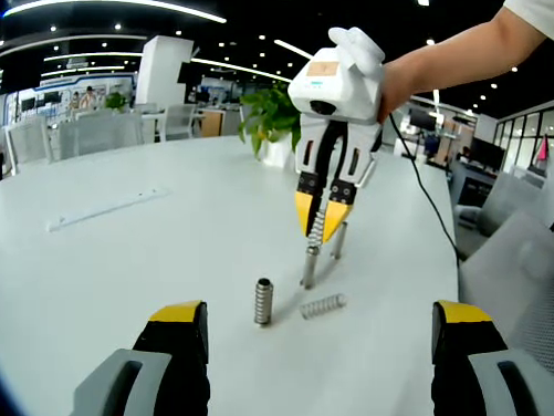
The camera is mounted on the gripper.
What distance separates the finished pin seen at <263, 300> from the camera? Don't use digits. Twenty centimetres
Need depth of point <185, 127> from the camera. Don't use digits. Two hundred ninety-two centimetres
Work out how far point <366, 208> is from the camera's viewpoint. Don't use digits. Fifty-four centimetres
